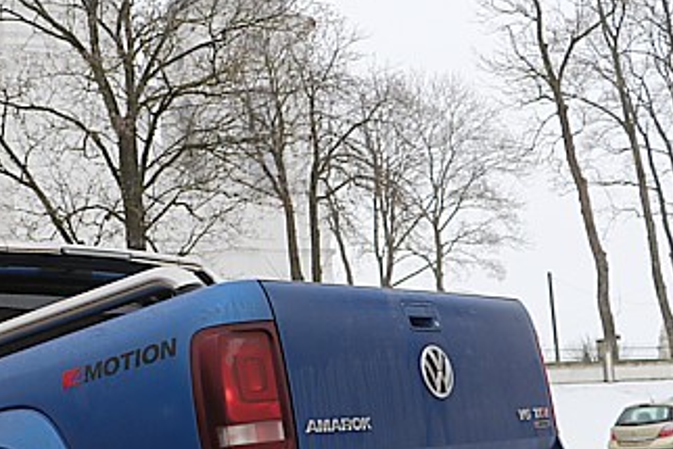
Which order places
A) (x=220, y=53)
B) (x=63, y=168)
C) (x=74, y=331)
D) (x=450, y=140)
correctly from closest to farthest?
(x=74, y=331), (x=220, y=53), (x=63, y=168), (x=450, y=140)

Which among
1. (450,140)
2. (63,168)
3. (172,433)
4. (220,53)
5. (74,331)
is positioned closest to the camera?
(172,433)

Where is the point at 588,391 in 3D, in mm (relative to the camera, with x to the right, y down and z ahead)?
(7503, 5045, 41488)

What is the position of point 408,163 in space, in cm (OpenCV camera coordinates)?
(254, -216, 4892)

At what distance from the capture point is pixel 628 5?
147ft

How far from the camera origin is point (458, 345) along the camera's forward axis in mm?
5033

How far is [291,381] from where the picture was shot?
4.20m

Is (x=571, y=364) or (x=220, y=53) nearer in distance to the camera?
(x=220, y=53)

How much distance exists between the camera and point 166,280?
465 cm

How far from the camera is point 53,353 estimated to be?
4.40 meters

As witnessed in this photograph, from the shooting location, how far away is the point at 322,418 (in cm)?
427

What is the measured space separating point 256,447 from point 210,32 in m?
24.2

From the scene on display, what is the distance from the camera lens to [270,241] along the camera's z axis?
5274 centimetres

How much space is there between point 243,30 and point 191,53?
4.11ft

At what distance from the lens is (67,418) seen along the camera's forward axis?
14.0 ft

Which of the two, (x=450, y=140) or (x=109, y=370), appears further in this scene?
(x=450, y=140)

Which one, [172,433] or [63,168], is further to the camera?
[63,168]

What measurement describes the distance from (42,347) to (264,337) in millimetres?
837

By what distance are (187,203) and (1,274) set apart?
23.5 m

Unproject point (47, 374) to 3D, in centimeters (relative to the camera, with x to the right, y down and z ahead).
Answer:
(-96, 50, 437)

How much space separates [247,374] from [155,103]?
24.3 meters

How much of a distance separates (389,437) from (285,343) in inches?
23.6

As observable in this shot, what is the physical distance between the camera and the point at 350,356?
4457 mm
